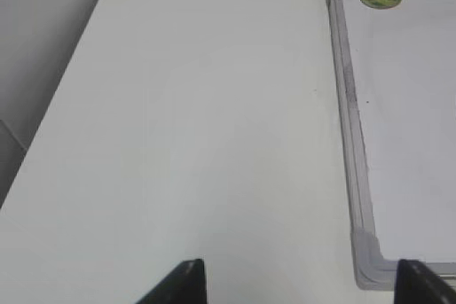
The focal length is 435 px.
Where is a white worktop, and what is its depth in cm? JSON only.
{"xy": [194, 138], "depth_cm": 45.5}
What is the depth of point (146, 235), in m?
0.39
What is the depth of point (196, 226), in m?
0.39
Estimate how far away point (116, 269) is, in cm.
36.7
